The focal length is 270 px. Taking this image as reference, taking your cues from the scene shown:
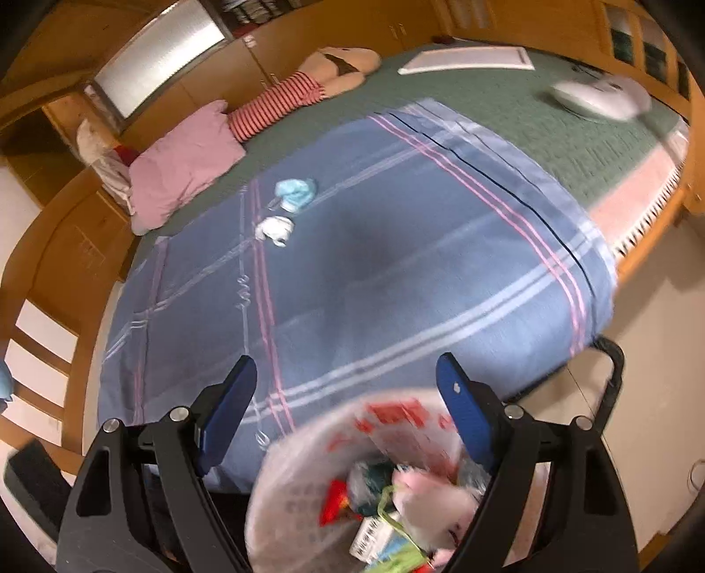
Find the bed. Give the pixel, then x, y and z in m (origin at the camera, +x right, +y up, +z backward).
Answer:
(506, 119), at (0.312, 0.332, -0.394)

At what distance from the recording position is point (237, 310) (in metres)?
0.382

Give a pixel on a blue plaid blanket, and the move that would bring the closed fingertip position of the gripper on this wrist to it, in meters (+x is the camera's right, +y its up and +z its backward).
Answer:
[396, 273], offset (0.053, 0.051, -0.175)

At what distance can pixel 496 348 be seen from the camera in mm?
225

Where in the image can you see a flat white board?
(467, 59)

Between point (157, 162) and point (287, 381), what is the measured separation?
1.084 metres

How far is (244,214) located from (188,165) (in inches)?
20.68

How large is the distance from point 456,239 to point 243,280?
323mm

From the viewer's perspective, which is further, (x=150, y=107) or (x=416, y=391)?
(x=150, y=107)

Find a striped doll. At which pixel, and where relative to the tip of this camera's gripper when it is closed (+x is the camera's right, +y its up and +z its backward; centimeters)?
(308, 85), offset (-16.2, 84.0, -73.2)

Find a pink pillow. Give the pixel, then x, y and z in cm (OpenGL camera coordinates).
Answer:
(184, 163), at (-61.1, 45.7, -80.1)

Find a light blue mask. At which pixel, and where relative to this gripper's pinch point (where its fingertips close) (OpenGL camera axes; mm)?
(295, 192), offset (-89, 192, -294)

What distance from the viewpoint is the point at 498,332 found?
0.228 metres

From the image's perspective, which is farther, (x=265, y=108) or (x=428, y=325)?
(x=265, y=108)

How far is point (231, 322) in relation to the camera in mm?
374

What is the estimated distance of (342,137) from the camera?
22.32 inches

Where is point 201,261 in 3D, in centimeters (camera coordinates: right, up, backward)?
(-31.6, 5.4, -52.0)

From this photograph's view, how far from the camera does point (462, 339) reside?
9.37 inches

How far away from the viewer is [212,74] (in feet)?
3.044

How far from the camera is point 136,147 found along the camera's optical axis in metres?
1.017

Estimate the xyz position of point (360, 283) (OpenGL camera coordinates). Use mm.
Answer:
(14, 3, -317)

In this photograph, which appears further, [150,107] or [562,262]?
[150,107]

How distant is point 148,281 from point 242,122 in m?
0.717
